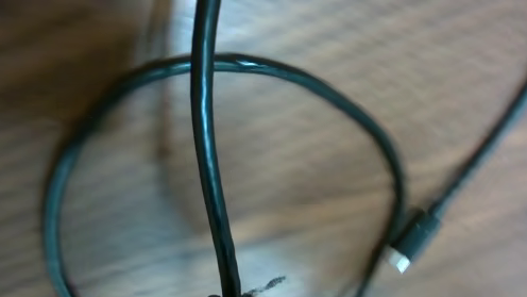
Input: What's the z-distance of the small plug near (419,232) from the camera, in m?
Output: approximately 0.166 m
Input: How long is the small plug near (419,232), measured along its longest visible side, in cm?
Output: approximately 3.2 cm
